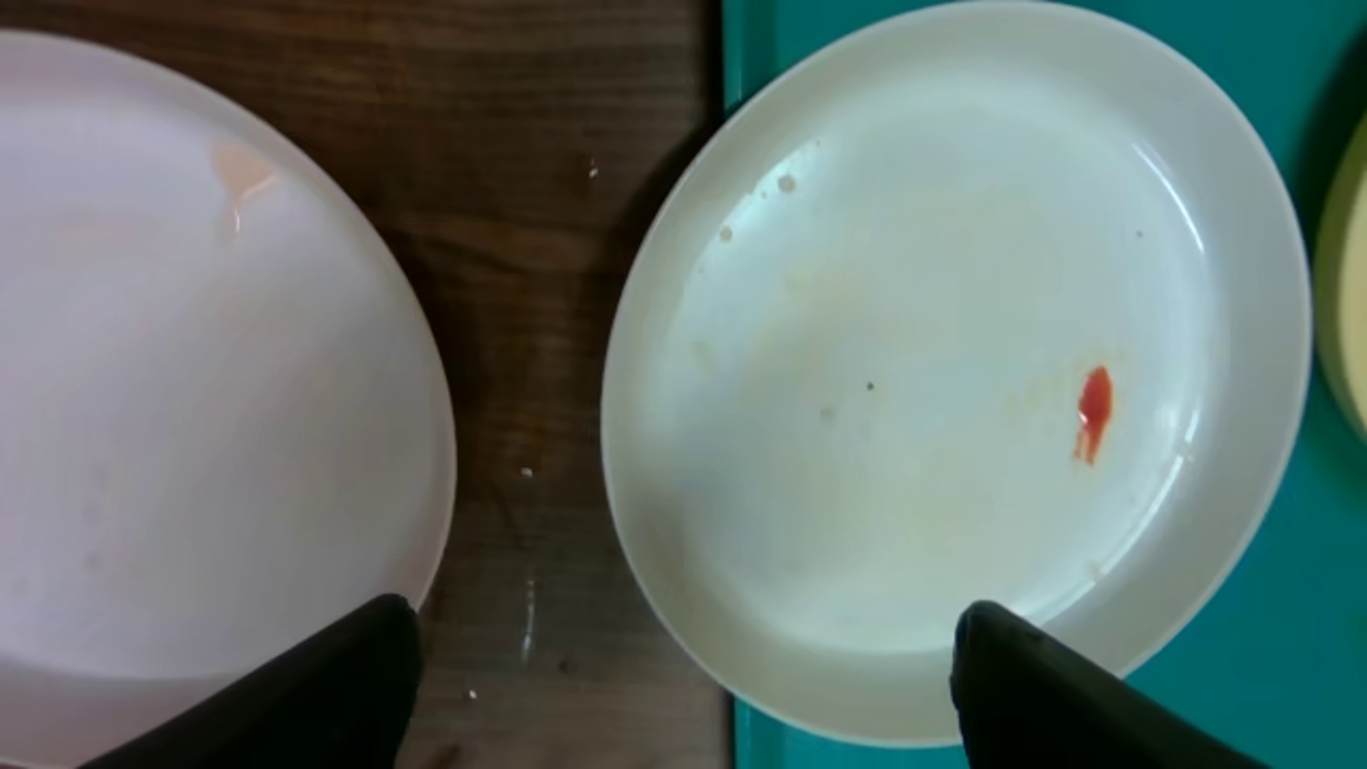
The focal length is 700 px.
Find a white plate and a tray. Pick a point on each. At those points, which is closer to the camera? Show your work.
White plate: at (979, 223), depth ≈ 17.9 cm
Tray: at (1261, 671), depth ≈ 22.8 cm
Compare the depths: 17.9 < 22.8
Closer to the camera: white plate
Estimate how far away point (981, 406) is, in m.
0.196
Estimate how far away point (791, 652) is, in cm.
20.2
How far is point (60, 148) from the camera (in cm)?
17.2
